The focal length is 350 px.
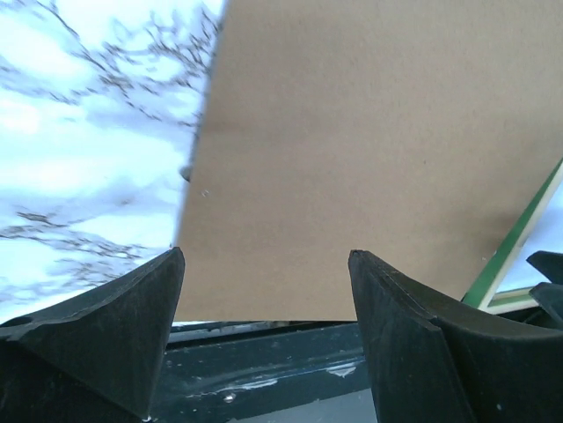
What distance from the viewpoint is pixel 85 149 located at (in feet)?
0.61

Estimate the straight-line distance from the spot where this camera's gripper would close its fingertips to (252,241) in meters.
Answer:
0.11

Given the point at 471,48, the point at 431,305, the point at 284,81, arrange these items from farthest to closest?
1. the point at 471,48
2. the point at 284,81
3. the point at 431,305

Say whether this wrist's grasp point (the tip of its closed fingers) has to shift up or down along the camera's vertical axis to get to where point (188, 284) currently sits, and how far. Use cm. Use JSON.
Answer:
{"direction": "down", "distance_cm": 3.2}

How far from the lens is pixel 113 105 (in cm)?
18.0

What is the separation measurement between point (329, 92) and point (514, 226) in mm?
269

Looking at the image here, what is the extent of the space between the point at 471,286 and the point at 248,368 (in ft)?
0.88

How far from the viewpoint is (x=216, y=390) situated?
331 mm

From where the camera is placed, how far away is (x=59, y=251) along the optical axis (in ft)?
0.69

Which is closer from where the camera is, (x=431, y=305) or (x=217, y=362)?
(x=431, y=305)

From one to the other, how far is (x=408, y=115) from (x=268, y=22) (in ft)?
0.39

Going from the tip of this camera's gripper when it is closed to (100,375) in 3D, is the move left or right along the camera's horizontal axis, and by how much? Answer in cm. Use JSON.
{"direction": "left", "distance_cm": 3.7}

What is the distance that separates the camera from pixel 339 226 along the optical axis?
0.28 meters

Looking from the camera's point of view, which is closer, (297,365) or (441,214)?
(441,214)

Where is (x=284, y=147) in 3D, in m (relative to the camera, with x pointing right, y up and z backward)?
(0.000, 0.045, -0.226)

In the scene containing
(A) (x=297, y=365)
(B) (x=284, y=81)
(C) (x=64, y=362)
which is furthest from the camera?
(A) (x=297, y=365)

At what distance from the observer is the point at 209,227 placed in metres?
0.24

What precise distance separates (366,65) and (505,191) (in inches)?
8.16

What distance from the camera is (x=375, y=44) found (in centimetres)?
21.0

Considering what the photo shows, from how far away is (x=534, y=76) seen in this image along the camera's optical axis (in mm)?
266

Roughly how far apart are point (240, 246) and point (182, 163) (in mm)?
77

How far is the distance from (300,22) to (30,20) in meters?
0.13

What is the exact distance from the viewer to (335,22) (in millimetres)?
196

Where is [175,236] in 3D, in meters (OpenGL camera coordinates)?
(-0.073, -0.014, -0.233)

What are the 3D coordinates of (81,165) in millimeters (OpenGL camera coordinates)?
(-113, 28, -190)

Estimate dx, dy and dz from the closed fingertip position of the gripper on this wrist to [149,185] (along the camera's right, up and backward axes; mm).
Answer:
(-75, 37, -60)

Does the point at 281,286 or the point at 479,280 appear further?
the point at 479,280
